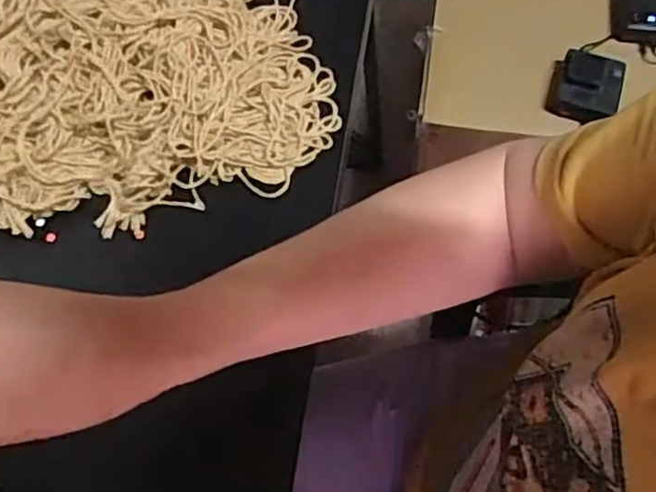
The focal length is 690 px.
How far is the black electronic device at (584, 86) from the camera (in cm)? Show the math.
Opposite edges: (550, 78), (620, 97)
Real size ≈ 8.7 cm
Apparent size = √((620 - 550)² + (97 - 78)²) = 73 px
Depth = focal length × real size / apparent size = 690 × 8.7 / 73 = 82.2 cm
